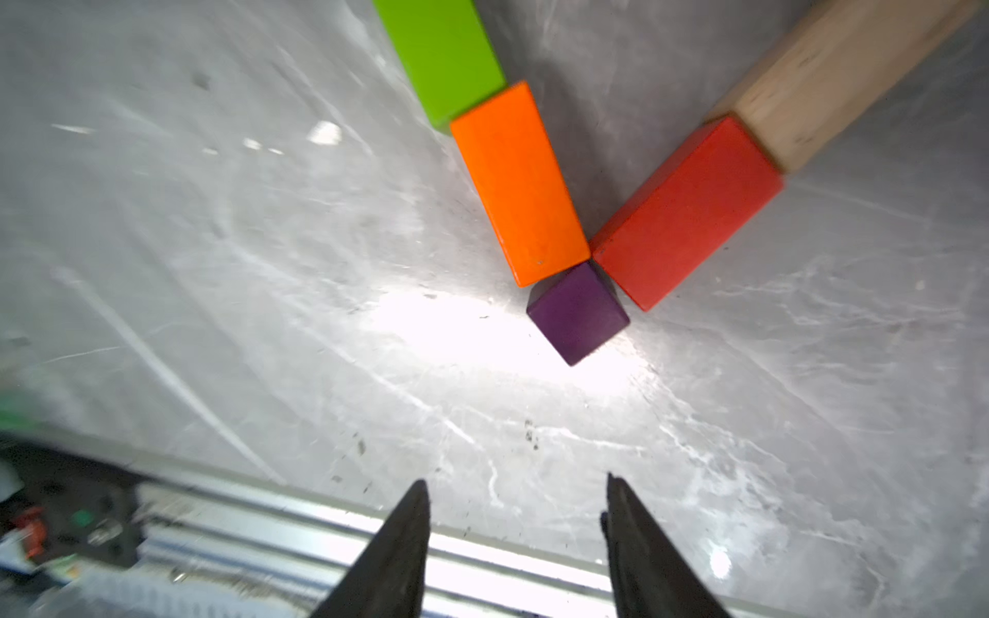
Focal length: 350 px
**Question:** How far to the side of the end effector does the purple cube lie?
1. left by 27 mm
2. right by 27 mm
**Answer:** 2

**Question:** What's the along-axis gap between the gripper tips and the purple cube?
1. 84 mm
2. 137 mm
3. 52 mm
**Answer:** 3

**Question:** If the end effector wanted to touch the red bar at (712, 185), how should it shift along each of its own axes?
1. left by 68 mm, down by 69 mm, forward by 57 mm
2. left by 68 mm, up by 69 mm, forward by 57 mm
3. right by 68 mm, up by 69 mm, forward by 57 mm
4. right by 68 mm, down by 69 mm, forward by 57 mm
**Answer:** 3

**Question:** How much space is there between your fingertips and the orange block at (499, 132)?
1. 106 mm
2. 63 mm
3. 179 mm
**Answer:** 1

**Question:** Relative to the claw's center line in the wrist camera, how far up or down is the purple cube?
1. up by 26 mm
2. down by 26 mm
**Answer:** 1

